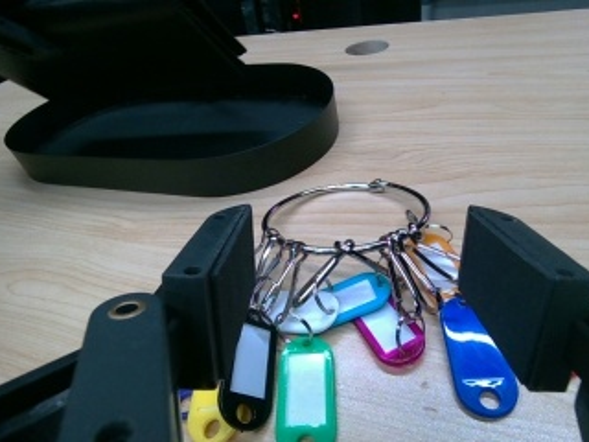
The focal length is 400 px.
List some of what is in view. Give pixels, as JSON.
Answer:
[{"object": "key ring", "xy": [346, 216]}]

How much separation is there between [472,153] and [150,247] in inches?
8.25

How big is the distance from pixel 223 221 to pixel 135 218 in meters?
0.20

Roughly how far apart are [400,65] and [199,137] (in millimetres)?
208

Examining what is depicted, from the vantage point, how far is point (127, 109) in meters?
0.43

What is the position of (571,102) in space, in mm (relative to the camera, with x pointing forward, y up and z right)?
(276, 87, 202)

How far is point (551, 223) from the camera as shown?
192mm

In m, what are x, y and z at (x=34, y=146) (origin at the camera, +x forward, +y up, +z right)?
(0.389, 0.069, -0.241)

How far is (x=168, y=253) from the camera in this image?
23.8 centimetres

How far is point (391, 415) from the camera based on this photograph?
0.465 feet

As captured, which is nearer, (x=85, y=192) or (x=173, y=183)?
(x=173, y=183)

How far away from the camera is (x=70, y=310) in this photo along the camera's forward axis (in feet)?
0.72

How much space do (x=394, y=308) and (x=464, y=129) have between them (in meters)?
0.17

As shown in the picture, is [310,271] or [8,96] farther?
[8,96]

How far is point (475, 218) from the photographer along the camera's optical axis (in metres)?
0.09

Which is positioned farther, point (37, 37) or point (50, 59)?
point (50, 59)

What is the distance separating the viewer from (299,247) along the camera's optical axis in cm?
18.1

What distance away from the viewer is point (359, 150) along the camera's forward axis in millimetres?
283
